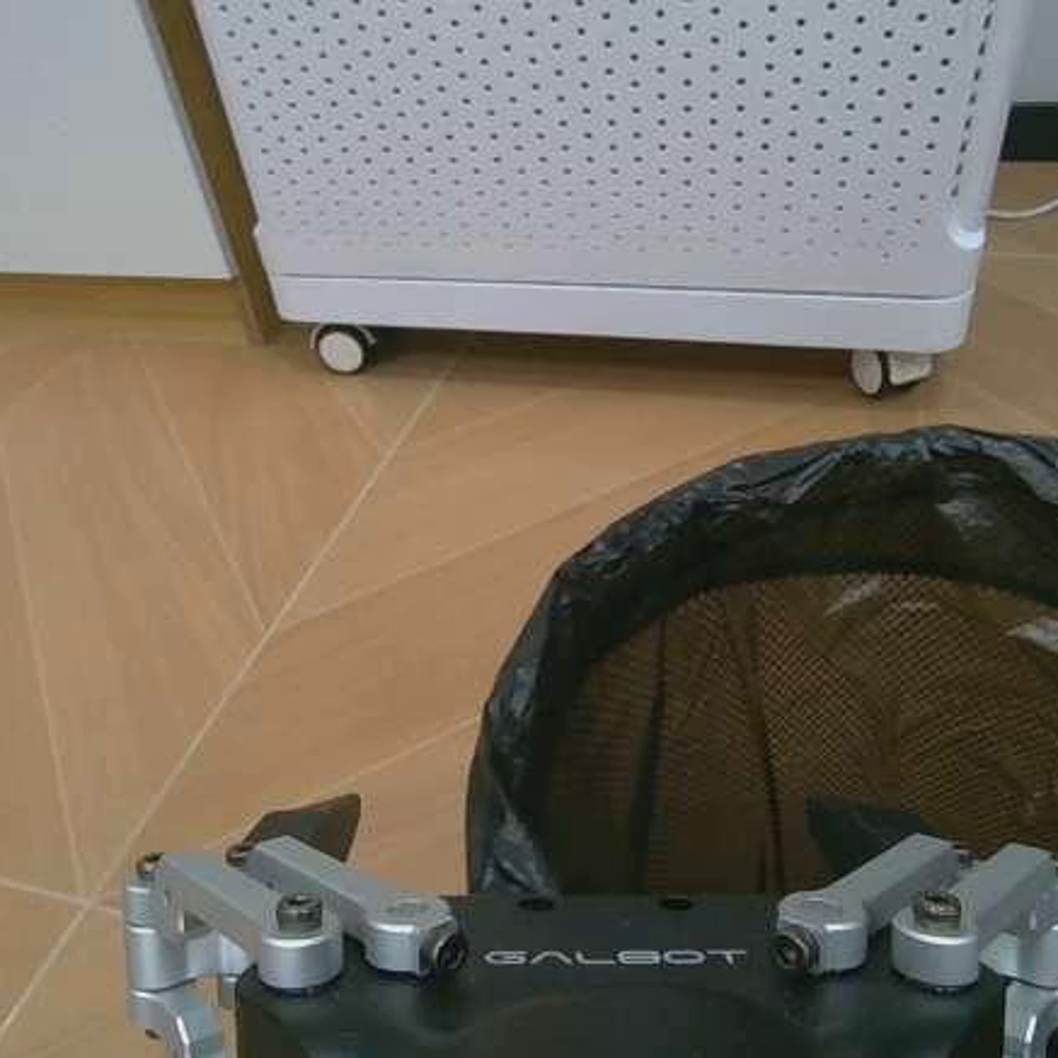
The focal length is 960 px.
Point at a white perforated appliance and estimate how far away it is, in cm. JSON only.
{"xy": [729, 170], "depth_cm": 64.0}
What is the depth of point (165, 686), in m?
0.603
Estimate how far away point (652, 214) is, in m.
0.676
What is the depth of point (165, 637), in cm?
63.5
